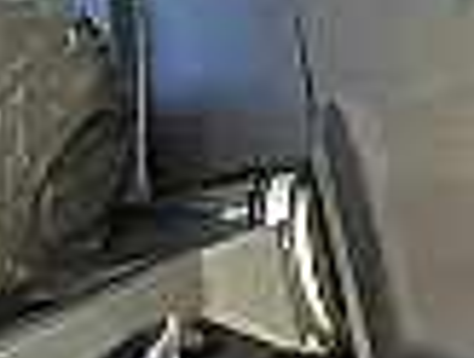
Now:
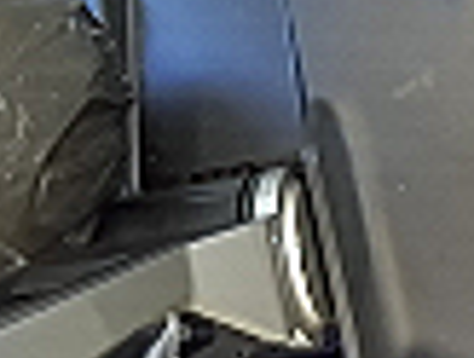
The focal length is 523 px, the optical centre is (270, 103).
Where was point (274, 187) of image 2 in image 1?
[285, 192]
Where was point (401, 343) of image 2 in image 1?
[411, 348]
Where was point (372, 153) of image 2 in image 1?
[382, 158]
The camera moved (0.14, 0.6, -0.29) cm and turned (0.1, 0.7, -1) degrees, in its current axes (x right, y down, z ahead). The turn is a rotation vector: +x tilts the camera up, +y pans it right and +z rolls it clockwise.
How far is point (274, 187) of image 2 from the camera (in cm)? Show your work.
In image 1: (285, 192)
Lens distortion: small
With the camera's turn undone = (285, 192) rotated by (-0.1, -0.7, 1) degrees = (277, 193)
Parallax in y = 193 - 187 = 6 px, too small to triangulate
Estimated depth ≈ 35.2 cm
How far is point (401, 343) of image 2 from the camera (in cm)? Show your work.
In image 1: (411, 348)
Lens distortion: small
With the camera's turn undone = (411, 348) rotated by (-0.1, -0.7, 1) degrees = (400, 351)
Parallax in y = 351 - 343 = 8 px, too small to triangulate
Estimated depth ≈ 37.3 cm
